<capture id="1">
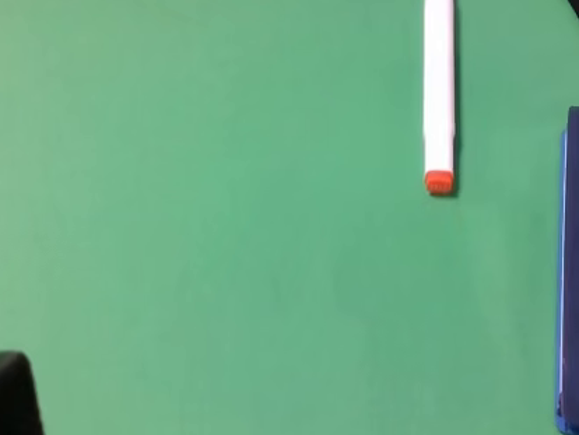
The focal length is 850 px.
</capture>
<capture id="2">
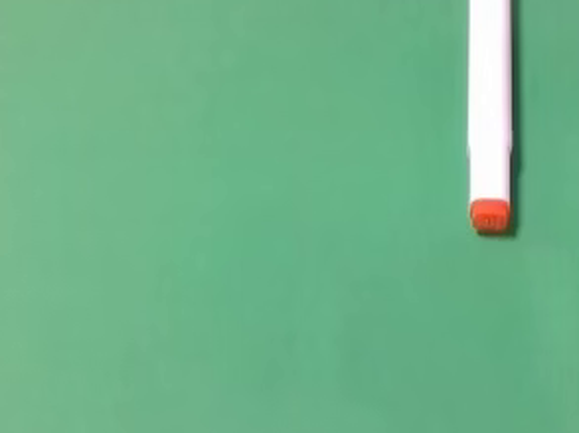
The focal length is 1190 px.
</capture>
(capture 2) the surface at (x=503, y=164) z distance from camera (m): 0.403
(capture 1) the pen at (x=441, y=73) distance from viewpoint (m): 0.423
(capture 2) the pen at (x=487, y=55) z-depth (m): 0.427
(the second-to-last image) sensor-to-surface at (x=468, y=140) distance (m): 0.419
